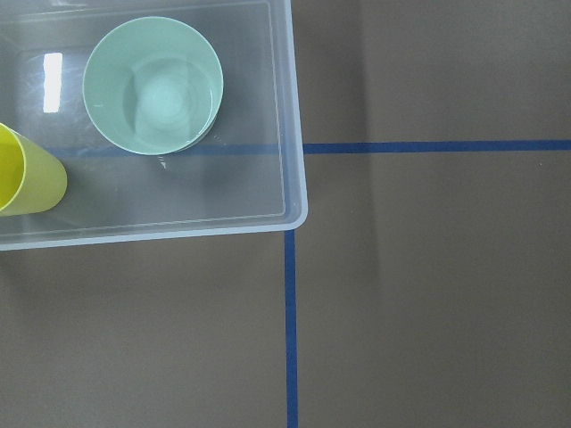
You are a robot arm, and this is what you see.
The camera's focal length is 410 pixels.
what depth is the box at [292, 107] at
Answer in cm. about 31.9 centimeters
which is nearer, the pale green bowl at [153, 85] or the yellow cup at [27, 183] the yellow cup
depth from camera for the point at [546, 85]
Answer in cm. about 40.4 centimeters
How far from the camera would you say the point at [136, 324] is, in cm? about 38.8 centimeters
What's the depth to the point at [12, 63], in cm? about 40.3 centimeters
